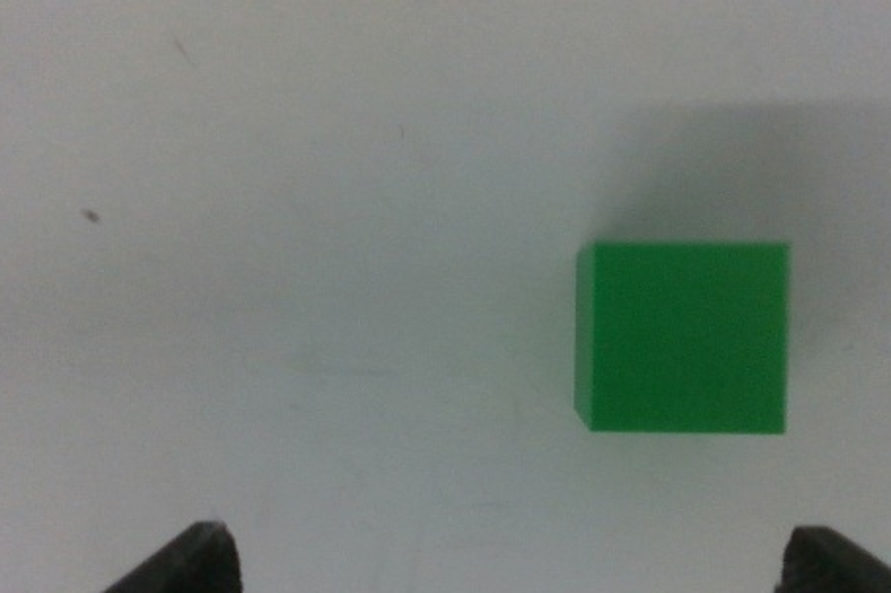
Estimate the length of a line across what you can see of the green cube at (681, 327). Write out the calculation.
Real size ≈ 4.8 cm
Opposite edges: (680, 431), (683, 241)
Apparent size = sqrt((683 - 680)^2 + (431 - 241)^2) = 190 px
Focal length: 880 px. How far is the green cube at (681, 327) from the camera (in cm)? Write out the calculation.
Distance = focal length * real size / apparent size = 880 * 4.8 / 190 = 22.2 cm
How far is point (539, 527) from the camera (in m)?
0.28
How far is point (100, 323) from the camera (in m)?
0.28
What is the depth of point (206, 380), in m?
0.28
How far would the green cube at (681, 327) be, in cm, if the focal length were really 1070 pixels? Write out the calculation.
Distance = focal length * real size / apparent size = 1070 * 4.8 / 190 = 27.0 cm
